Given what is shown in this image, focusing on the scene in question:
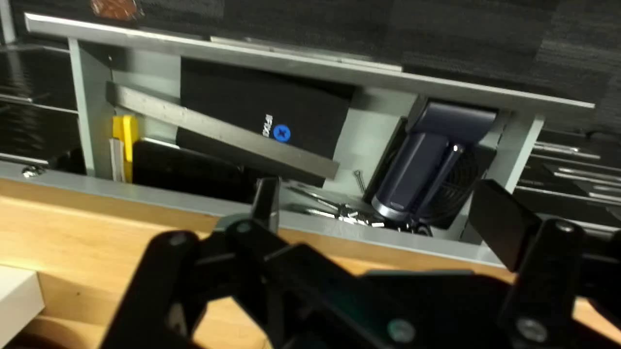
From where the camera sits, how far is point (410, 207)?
458mm

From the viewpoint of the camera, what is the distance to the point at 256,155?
45.8 centimetres

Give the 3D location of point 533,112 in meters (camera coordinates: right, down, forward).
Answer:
(0.249, -0.072, 0.401)

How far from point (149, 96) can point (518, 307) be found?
47.8 cm

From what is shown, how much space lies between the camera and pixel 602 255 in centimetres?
11.1

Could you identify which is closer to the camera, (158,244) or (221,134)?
(158,244)

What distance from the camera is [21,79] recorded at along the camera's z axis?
0.710 metres

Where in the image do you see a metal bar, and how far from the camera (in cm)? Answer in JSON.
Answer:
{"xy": [223, 131], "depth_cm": 45.3}

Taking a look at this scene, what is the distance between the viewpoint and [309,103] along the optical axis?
0.435m

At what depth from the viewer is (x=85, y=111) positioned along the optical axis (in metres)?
0.436

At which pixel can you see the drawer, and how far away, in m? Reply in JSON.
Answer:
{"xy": [376, 121], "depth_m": 0.463}

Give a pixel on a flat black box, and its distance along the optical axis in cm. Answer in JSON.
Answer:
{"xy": [301, 97], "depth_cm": 43.4}

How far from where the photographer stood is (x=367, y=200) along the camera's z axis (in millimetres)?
498

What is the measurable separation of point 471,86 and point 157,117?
1.258 ft

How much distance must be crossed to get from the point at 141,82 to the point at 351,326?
0.481 metres

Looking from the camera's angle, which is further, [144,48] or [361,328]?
[144,48]

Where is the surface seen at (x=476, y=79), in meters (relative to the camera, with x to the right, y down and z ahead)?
(0.187, -0.111, 0.406)

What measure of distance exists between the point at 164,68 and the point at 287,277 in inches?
17.49

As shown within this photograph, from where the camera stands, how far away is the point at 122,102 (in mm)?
462
